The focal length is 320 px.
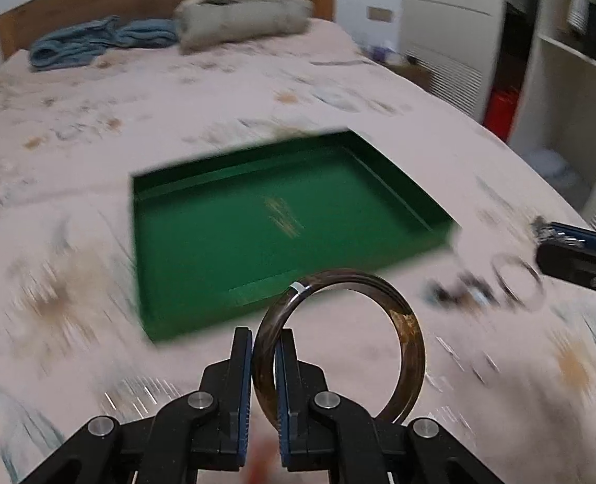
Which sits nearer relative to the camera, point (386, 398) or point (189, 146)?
point (386, 398)

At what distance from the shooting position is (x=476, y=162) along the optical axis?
0.475m

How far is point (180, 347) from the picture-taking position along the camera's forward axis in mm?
223

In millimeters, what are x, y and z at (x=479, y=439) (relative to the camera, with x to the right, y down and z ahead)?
(140, 143, 177)

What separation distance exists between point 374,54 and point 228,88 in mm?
1155

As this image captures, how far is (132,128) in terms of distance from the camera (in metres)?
0.509

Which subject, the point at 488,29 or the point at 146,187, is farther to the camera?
the point at 488,29

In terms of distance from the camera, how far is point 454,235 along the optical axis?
33.1 centimetres

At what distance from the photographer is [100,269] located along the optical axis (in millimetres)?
268

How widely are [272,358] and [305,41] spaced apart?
1.266 m

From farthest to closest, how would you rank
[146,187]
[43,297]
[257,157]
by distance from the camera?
[257,157], [146,187], [43,297]

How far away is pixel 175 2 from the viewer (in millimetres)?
1173

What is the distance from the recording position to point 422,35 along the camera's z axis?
4.784 feet

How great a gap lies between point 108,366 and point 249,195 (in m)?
0.236

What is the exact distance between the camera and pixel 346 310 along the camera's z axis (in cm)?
25.7

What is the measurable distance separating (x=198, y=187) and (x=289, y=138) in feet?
0.439

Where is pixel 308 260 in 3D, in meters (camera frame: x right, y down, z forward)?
(0.010, 0.017, 0.296)

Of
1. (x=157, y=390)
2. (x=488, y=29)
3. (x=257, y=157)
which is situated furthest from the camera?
(x=488, y=29)

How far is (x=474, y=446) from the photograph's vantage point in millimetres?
174

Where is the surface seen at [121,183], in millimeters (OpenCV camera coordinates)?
(-231, -81, 376)

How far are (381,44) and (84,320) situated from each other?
2030mm

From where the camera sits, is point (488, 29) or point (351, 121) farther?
point (488, 29)

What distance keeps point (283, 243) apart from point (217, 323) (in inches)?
4.30
